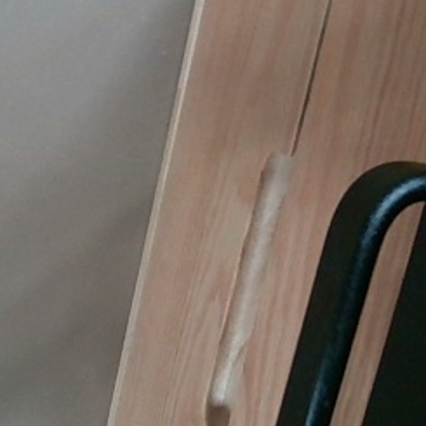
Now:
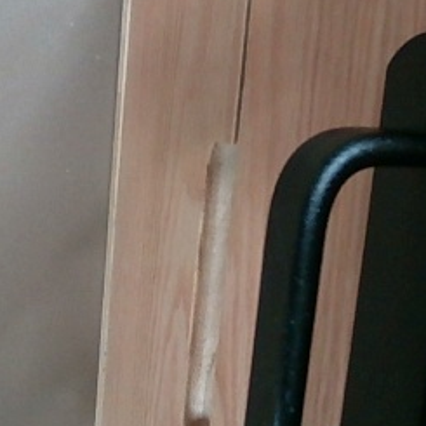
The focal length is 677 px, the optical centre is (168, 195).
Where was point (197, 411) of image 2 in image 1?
[218, 398]
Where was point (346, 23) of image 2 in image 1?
[417, 64]
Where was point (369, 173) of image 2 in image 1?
[420, 205]
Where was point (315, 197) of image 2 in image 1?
[374, 221]
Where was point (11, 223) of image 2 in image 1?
[61, 198]
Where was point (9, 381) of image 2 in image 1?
[39, 346]
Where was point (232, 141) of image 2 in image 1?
[289, 152]
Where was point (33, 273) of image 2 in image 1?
[75, 249]
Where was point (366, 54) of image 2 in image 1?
out of view
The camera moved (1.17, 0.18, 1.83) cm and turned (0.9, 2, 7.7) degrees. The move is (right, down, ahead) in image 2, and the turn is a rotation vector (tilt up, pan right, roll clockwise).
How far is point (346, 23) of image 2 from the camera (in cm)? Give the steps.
In image 1: (417, 64)
Lens distortion: small
Corrected for the turn = (417, 64) rotated by (-0.9, -2, -7.7) degrees = (371, 46)
Disparity in x = 371 − 346 = 25 px
Pixels from centre = 371 − 168 = 203 px
Depth = (focal length × move right − pixels from centre × move ahead) ÷ disparity = (677 × 1.17 − 203 × 1.83) ÷ 25 = (792.09 − 371.49) ÷ 25 = 420.6 ÷ 25 = 16.8 cm
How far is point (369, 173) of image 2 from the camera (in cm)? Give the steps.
In image 1: (420, 205)
Lens distortion: small
Corrected for the turn = (420, 205) rotated by (-0.9, -2, -7.7) degrees = (393, 184)
Disparity in x = 393 − 369 = 24 px
Pixels from centre = 393 − 168 = 225 px
Depth = (focal length × move right − pixels from centre × move ahead) ÷ disparity = (677 × 1.17 − 225 × 1.83) ÷ 24 = (792.09 − 411.75) ÷ 24 = 380.34 ÷ 24 = 15.8 cm
